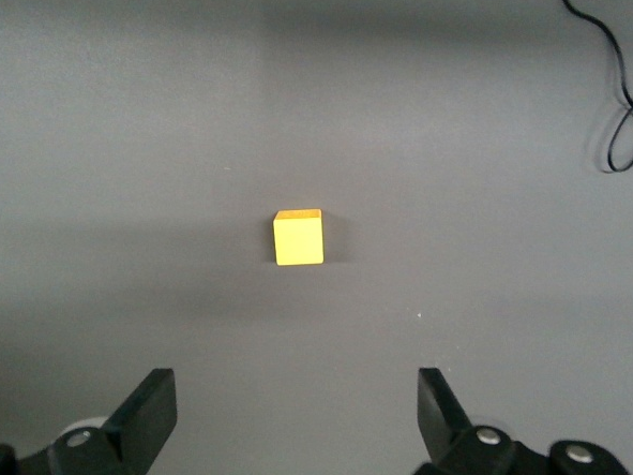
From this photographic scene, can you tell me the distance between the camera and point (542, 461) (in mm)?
102

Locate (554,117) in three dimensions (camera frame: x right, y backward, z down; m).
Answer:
(0.263, -0.455, -0.133)

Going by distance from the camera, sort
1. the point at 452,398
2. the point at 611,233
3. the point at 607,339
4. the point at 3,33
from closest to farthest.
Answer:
the point at 452,398, the point at 3,33, the point at 611,233, the point at 607,339

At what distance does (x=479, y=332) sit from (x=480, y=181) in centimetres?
19.0

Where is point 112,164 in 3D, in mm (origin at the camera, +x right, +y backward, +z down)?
(-230, -466, -83)

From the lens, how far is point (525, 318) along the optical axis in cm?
51.4

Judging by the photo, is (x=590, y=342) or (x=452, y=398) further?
(x=590, y=342)

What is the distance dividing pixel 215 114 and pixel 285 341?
0.283 metres

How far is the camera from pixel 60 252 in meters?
0.491

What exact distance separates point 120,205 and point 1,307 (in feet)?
0.680

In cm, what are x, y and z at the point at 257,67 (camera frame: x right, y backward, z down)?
(-6.3, -44.1, -18.2)

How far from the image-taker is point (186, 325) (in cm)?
51.5

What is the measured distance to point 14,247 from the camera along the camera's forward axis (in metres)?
0.489

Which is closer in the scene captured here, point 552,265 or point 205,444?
point 552,265

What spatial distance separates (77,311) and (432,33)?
524 mm

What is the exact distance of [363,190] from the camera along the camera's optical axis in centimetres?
47.4

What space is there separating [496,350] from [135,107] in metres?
0.518

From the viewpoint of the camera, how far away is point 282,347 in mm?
523

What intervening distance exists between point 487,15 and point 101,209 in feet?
1.563

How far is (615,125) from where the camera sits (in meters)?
0.458

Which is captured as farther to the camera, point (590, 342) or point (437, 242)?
point (590, 342)

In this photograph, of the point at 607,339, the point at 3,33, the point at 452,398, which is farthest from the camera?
the point at 607,339

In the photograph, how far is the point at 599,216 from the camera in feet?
1.582
